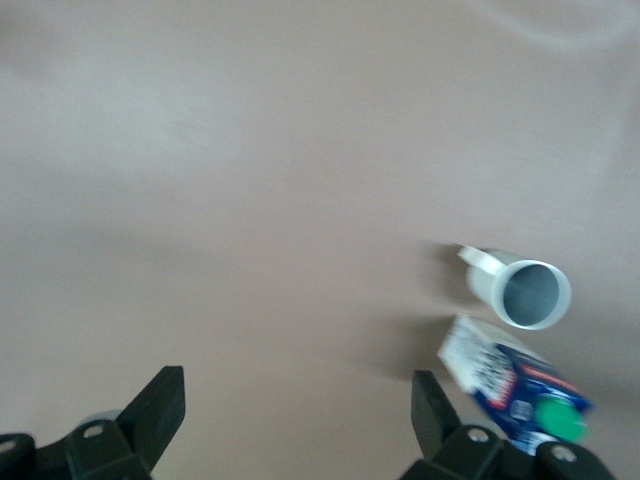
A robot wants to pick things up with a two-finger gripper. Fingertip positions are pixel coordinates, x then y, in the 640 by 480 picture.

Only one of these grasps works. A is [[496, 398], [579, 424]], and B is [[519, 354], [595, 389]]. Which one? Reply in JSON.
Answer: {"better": "A", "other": "slips"}

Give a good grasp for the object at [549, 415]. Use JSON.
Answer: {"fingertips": [[521, 441], [556, 365]]}

